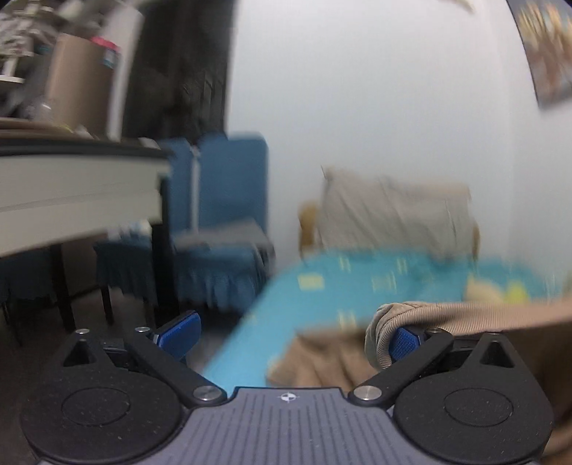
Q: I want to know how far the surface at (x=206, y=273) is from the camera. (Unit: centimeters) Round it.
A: ~102 centimeters
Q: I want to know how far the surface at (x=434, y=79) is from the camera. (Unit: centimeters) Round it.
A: ~108 centimeters
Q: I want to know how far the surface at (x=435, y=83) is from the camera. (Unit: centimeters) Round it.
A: ~109 centimeters
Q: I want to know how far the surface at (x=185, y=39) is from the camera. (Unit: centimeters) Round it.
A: ~149 centimeters
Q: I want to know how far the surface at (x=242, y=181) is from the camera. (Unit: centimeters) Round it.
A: ~137 centimeters
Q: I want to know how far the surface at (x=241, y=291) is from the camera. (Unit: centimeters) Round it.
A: ~103 centimeters
